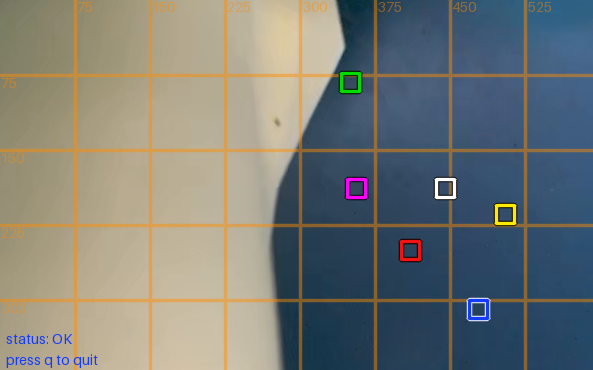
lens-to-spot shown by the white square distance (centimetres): 10.3
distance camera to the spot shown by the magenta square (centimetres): 8.3
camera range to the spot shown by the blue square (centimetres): 9.7
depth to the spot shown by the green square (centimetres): 9.2
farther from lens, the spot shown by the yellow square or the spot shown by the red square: spot shown by the yellow square
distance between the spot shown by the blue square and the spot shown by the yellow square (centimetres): 3.2
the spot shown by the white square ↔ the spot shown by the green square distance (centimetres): 3.3
